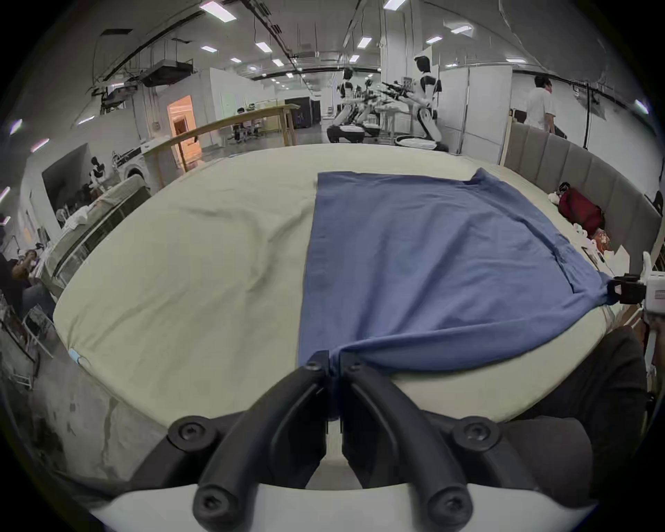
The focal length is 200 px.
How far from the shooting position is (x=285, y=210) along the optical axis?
0.344 meters

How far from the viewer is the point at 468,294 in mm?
191

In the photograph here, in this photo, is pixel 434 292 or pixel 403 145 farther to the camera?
pixel 403 145

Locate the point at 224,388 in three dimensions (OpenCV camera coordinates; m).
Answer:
(-0.092, 0.104, 0.130)

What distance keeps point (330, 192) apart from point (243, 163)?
60.1cm

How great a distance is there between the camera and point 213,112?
4249 millimetres

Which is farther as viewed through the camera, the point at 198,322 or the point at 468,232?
the point at 468,232

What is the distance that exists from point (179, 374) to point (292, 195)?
0.374 m

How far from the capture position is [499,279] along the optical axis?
202 millimetres

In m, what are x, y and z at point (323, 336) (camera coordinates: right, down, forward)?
(-0.009, 0.063, 0.170)

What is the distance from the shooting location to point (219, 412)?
114 millimetres

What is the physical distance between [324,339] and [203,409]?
0.421ft

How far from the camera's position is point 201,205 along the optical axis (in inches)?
16.29

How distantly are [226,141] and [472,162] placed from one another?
7.073m

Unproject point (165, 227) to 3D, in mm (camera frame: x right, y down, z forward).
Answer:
(-395, -92, 350)

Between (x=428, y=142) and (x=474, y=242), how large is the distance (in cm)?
254.8

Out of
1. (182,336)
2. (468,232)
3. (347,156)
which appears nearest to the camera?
(182,336)

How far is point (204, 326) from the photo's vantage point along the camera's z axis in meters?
0.173

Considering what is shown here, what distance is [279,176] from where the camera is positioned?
0.509 m

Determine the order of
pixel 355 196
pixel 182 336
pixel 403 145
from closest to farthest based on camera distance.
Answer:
pixel 182 336
pixel 355 196
pixel 403 145

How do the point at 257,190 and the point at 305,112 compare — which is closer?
the point at 257,190

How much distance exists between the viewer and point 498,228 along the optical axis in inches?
11.27

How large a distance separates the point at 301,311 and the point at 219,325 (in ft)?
0.291
